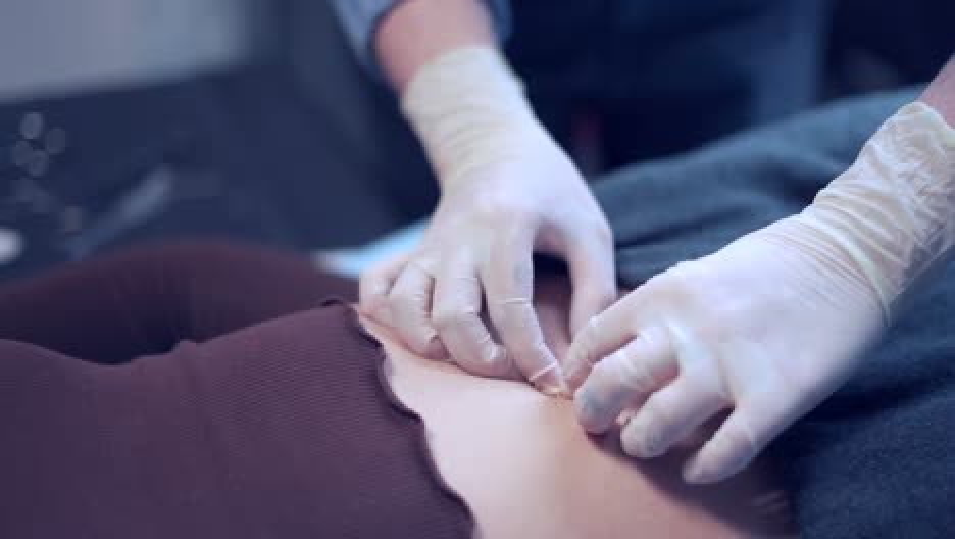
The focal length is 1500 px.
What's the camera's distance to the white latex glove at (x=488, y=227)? about 0.841 metres
